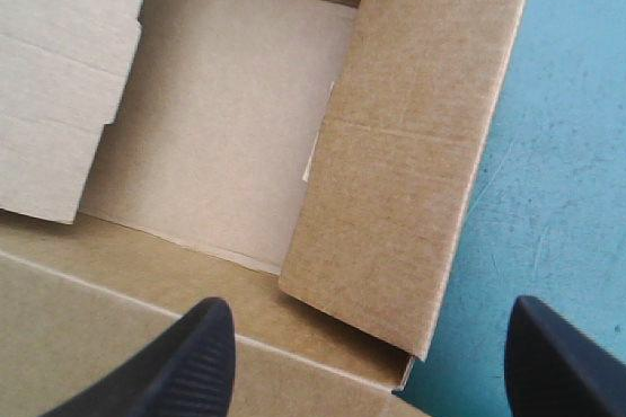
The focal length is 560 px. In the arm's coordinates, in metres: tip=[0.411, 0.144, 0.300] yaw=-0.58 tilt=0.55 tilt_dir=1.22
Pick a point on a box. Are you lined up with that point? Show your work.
Box: at (199, 205)
Going straight down, the gripper lands at: (397, 313)
Gap right in the image: about -0.136 m
Gap up in the image: about 0.059 m
Image right, in the arm's axes = (cos(yaw), sin(yaw)) = (cos(-0.58), sin(-0.58)) = (0.836, -0.548)
Image up, in the arm's axes = (-sin(yaw), cos(yaw)) = (0.548, 0.836)
Move = gap right * image right + gap up * image up = -0.136 * (0.836, -0.548) + 0.059 * (0.548, 0.836) = (-0.081, 0.124) m
New position = tip + move = (0.411, 0.144) + (-0.081, 0.124) = (0.330, 0.268) m
Length of the move = sqrt((-0.081)^2 + 0.124^2) = 0.148 m
Lined up (within 0.02 m)? 0.148 >= 0.02, so no
